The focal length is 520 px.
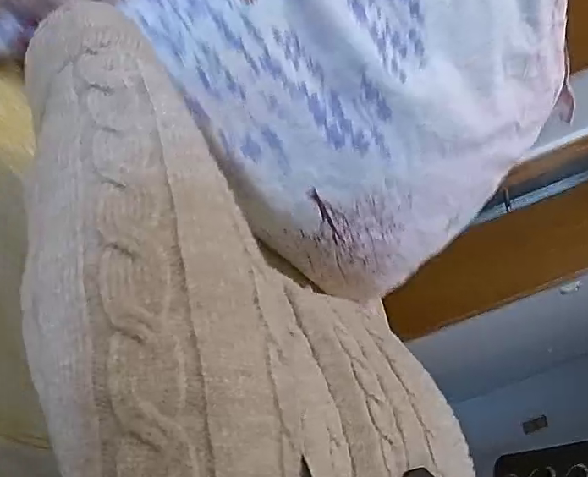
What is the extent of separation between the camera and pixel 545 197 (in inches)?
67.81

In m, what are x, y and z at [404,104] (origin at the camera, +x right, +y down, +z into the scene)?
(0.070, -0.084, 0.311)

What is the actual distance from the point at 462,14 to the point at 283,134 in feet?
0.49

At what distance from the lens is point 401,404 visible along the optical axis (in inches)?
8.75

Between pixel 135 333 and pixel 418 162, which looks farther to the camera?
pixel 418 162

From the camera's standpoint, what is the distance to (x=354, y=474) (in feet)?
0.50

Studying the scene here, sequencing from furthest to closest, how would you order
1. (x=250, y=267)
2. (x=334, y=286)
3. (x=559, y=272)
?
(x=559, y=272), (x=334, y=286), (x=250, y=267)

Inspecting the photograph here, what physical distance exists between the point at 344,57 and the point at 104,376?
23.4cm

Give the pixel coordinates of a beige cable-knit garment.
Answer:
[146,331]

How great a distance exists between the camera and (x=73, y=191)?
0.10 metres

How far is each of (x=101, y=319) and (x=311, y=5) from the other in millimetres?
214

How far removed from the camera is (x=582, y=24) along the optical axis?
0.51 m

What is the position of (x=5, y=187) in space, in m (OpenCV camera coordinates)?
(-0.109, -0.023, 0.178)

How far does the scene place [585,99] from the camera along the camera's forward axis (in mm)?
672

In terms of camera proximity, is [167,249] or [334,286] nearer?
[167,249]

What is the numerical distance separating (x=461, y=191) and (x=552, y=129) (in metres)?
0.45

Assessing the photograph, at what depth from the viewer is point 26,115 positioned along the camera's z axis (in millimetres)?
204

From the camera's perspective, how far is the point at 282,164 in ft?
0.97
